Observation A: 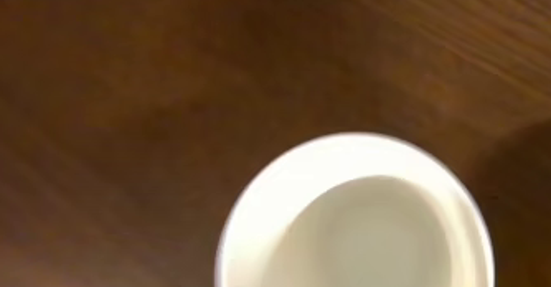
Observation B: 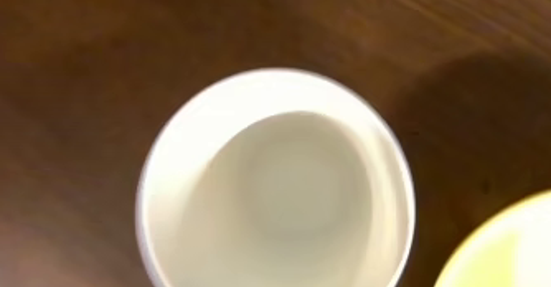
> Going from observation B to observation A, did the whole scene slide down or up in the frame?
Down
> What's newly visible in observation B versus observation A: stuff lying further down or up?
Down
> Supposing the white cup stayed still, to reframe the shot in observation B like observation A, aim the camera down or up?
Up
